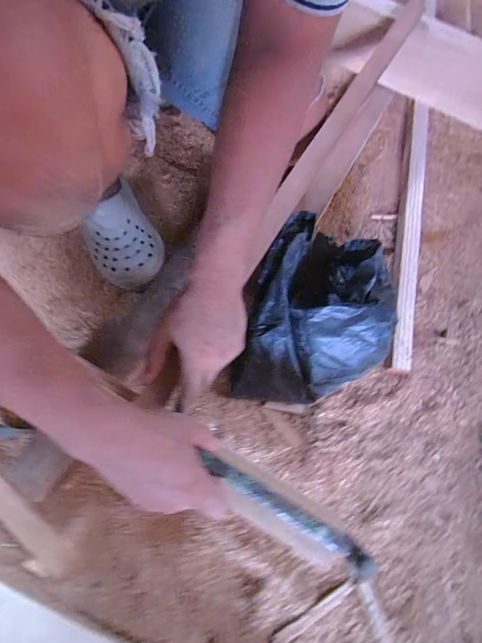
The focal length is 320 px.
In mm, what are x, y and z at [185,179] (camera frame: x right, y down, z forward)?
(-118, -297, 680)

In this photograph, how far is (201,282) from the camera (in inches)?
13.65

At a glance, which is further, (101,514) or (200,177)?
(200,177)

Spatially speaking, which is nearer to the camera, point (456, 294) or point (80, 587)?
point (80, 587)

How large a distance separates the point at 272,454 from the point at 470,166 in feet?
2.529

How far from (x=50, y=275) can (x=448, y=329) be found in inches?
29.10

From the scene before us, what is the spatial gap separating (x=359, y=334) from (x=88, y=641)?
0.533 m

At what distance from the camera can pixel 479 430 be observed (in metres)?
0.524

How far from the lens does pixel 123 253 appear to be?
0.547 metres

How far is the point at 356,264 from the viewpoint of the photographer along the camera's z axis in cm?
49.2

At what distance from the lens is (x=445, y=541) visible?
0.481m

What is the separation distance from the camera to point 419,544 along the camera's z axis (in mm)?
479

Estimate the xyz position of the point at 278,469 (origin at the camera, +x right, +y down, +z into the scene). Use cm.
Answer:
(5.9, 23.6, 50.1)

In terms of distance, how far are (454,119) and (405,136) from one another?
6.51 inches

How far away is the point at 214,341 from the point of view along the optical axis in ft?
1.113

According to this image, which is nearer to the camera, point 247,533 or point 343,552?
point 343,552

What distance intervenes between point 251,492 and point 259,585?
0.218 metres

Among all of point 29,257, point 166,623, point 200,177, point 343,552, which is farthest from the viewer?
point 200,177

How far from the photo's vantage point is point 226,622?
1.389 ft

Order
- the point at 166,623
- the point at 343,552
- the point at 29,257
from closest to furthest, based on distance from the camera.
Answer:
the point at 343,552, the point at 166,623, the point at 29,257

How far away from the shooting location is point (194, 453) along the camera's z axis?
0.302 meters

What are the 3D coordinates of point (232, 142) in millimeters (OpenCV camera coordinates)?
(-9, -187, 344)

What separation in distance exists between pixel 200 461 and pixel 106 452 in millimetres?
90
